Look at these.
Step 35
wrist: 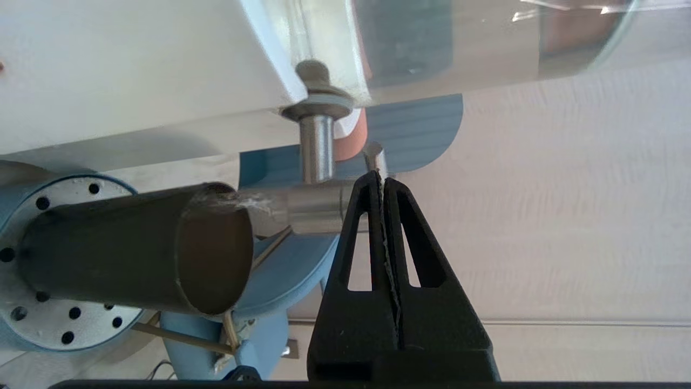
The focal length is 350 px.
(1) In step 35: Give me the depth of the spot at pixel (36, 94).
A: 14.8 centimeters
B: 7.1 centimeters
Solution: A
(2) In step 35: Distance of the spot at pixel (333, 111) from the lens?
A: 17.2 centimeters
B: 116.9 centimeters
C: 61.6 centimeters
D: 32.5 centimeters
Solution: A
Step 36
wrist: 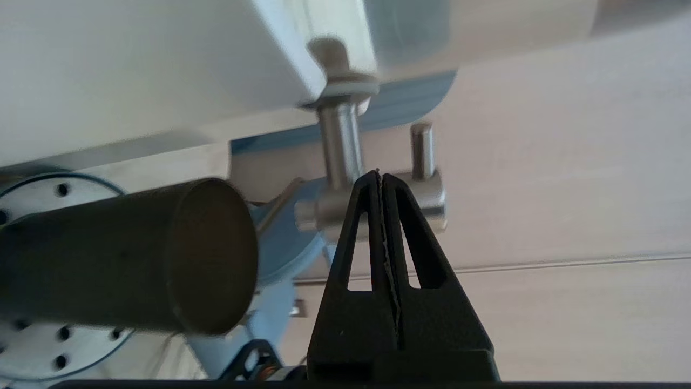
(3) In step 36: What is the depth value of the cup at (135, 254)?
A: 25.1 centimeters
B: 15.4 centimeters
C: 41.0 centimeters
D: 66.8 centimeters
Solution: B
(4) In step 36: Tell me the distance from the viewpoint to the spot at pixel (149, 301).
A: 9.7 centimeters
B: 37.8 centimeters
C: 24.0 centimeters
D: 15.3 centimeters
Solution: D
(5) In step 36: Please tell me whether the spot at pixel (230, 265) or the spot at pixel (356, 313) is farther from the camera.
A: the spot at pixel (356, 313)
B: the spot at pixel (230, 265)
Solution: B
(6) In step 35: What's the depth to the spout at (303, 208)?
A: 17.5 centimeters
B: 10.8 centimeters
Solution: A
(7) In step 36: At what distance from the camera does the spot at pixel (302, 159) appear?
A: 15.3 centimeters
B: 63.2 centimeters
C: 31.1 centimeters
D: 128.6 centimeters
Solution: D
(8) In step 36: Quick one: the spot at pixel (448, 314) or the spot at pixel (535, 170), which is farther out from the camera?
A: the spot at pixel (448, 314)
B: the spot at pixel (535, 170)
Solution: B
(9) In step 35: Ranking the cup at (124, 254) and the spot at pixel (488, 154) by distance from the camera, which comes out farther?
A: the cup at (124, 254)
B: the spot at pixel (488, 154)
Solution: B
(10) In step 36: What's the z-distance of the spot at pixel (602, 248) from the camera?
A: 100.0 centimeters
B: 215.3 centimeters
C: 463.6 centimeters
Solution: A
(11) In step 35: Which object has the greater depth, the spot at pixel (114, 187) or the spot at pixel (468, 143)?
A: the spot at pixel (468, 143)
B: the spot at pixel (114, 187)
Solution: A
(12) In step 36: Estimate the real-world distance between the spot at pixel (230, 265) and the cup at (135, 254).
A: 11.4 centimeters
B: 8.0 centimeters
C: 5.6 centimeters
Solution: C
